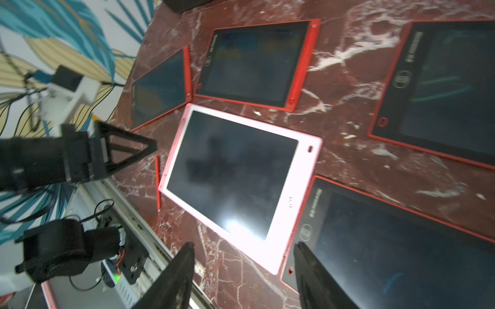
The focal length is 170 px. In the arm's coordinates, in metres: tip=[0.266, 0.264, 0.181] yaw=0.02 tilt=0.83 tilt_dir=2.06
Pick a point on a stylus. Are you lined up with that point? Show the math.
Stylus: at (157, 184)
Going straight down, the gripper lands at: (297, 220)
Error right in the picture ≈ -0.299 m
Error up in the picture ≈ 0.055 m
Picture right, in the arm's axes = (cos(yaw), sin(yaw)) = (cos(0.02), sin(0.02)) = (1.000, 0.020)
Picture up, in the arm's axes = (-sin(yaw), cos(yaw)) = (-0.020, 1.000)
Move = error right × picture right + error up × picture up = -0.299 × (1.000, 0.020) + 0.055 × (-0.020, 1.000) = (-0.300, 0.049) m
New position = tip + move = (0.266, 0.264) + (-0.300, 0.049) = (-0.034, 0.313) m
Length of the move = √((-0.300)² + 0.049²) = 0.304 m
Lined up (within 0.02 m)? 0.304 ≥ 0.02, so no
